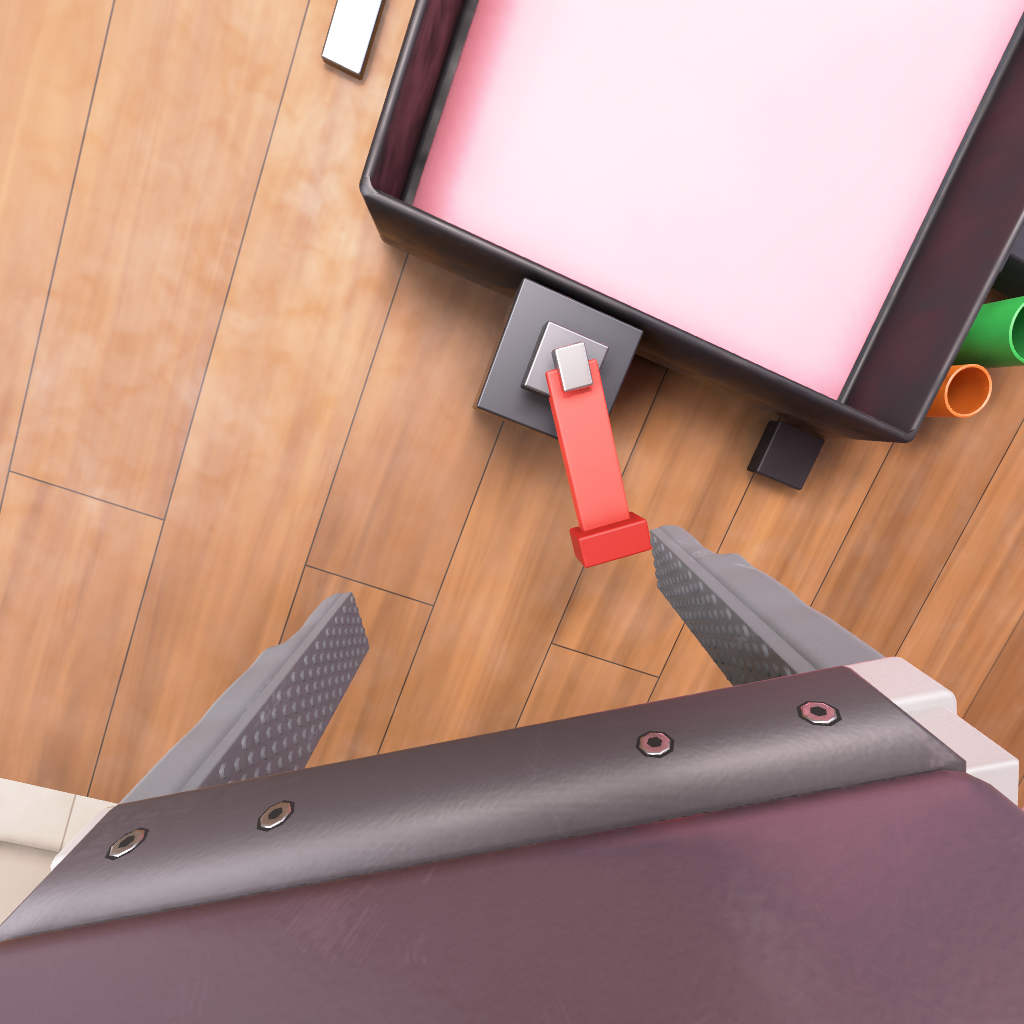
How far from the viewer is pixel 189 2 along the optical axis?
351 mm

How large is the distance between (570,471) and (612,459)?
0.029 m

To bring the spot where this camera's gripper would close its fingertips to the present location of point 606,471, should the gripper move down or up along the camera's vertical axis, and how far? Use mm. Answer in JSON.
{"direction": "up", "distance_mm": 56}

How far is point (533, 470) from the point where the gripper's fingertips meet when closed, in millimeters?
270

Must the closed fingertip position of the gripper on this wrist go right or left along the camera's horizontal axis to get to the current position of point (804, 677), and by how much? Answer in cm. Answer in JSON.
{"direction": "right", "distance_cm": 4.3}

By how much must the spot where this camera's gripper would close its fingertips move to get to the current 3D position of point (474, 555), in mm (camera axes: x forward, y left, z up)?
(271, 32, -11)

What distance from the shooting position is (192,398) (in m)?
0.402

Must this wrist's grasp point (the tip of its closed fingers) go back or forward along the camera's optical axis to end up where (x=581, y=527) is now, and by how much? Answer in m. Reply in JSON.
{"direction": "forward", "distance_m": 0.154}

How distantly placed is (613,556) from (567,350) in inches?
5.33

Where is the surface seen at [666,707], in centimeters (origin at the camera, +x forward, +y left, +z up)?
(6.9, -2.2, -2.7)

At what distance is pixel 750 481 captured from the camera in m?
0.469

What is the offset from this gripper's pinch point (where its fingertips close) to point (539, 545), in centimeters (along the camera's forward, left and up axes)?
(27.6, -2.8, -0.2)

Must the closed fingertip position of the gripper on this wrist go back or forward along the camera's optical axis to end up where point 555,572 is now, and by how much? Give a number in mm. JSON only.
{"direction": "forward", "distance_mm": 283}

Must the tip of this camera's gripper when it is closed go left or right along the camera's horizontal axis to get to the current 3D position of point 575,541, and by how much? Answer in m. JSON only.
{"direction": "right", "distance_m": 0.045}

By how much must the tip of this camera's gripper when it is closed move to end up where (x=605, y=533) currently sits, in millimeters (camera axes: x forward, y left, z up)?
(141, -64, 15)

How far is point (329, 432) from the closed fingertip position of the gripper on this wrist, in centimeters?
29.7

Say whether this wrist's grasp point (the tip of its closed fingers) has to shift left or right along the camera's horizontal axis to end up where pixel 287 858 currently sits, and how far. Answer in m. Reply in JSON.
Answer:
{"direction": "left", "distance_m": 0.024}

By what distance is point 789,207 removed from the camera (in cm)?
41.1

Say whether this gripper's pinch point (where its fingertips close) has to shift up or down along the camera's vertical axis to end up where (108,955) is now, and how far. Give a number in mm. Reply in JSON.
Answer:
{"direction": "down", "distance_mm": 16}
